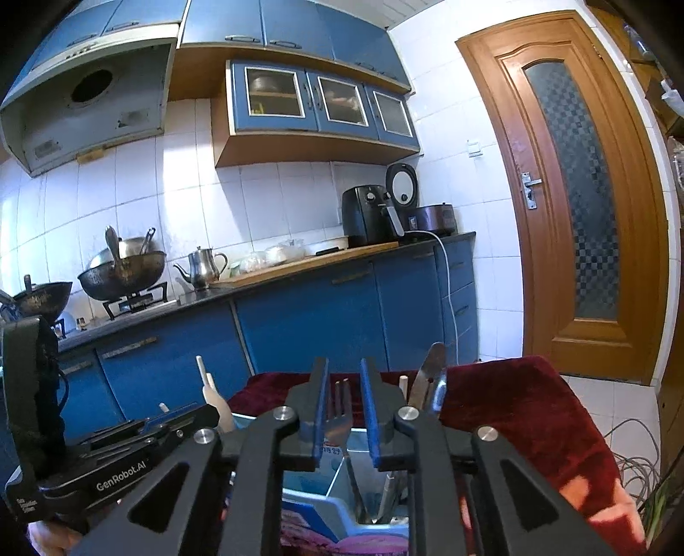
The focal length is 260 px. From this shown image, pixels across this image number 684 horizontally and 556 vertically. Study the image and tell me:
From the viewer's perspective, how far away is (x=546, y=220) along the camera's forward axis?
918mm

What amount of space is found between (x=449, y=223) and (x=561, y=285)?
0.671m

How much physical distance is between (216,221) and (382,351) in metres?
0.868

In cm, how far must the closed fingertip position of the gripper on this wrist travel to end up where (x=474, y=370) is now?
35.1

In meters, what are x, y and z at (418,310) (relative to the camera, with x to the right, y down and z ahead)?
(0.304, 0.054, 1.025)

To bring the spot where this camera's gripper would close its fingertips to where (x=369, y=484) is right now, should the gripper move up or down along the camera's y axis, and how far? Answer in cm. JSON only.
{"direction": "down", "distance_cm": 11.6}

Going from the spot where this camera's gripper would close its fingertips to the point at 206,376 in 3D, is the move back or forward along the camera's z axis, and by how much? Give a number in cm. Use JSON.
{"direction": "forward", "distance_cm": 8.3}

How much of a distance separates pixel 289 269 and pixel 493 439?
25.37 inches

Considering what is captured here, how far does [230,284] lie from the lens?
23.52 inches

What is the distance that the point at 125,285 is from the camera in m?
0.536

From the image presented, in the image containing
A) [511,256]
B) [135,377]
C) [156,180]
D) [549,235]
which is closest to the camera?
[135,377]

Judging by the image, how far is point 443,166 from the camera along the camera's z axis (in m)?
1.289

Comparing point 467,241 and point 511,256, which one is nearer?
point 511,256

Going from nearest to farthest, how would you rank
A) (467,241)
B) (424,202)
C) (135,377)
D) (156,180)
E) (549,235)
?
(135,377)
(156,180)
(549,235)
(467,241)
(424,202)

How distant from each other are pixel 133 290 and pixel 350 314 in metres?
0.676

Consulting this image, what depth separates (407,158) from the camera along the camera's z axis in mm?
1454

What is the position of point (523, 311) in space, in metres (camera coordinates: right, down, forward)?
(0.960, 0.078, 1.154)

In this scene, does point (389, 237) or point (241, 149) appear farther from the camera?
point (389, 237)

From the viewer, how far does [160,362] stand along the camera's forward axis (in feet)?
1.600

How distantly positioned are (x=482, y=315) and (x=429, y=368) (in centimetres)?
143.2

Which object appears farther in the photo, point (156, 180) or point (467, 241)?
point (467, 241)

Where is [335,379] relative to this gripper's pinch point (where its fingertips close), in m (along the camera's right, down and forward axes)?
(-0.014, 0.116, 0.340)

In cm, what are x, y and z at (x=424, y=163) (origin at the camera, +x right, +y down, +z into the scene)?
(49.2, -80.1, 137.8)

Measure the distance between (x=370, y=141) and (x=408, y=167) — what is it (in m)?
0.347

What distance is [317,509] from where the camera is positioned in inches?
4.27

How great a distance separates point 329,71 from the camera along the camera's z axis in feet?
3.054

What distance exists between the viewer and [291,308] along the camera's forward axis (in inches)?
27.28
